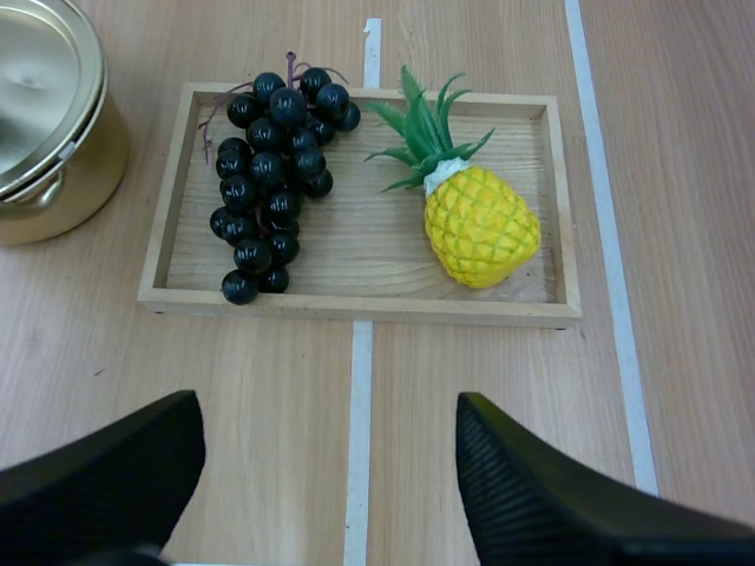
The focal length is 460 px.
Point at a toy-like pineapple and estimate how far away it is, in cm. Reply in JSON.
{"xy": [484, 229], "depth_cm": 24.1}
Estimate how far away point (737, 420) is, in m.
0.27
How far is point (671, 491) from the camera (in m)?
0.26
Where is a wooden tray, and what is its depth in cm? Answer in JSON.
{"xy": [366, 265], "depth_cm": 29.4}
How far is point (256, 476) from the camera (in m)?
0.26
